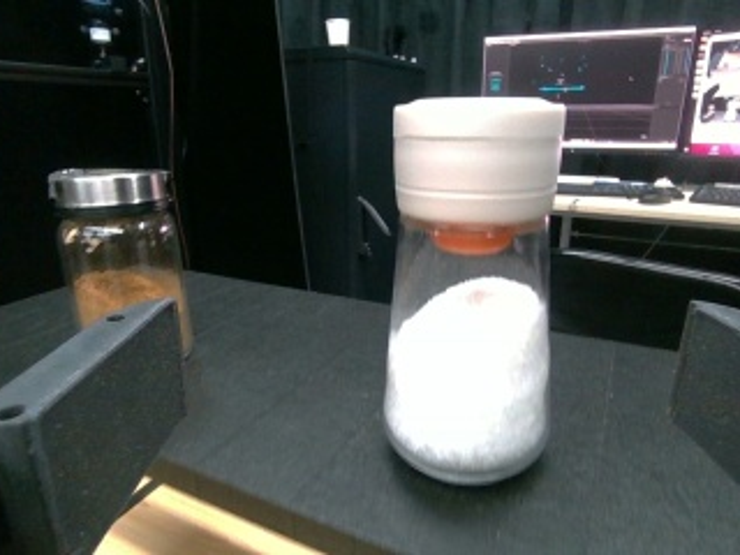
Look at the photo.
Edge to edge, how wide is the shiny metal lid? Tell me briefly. 0.019 meters, roughly.
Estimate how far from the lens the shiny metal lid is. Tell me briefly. 0.255 meters, roughly.
